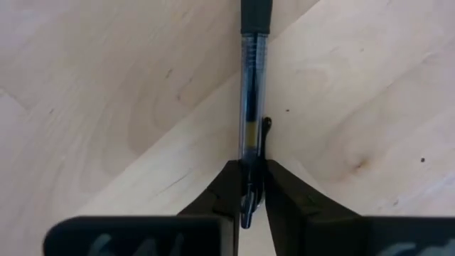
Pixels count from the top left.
(1) Is the gap between the fingertips and the black grip sleeve located at <253, 22> smaller than 3 cm? Yes or no?
Solution: no
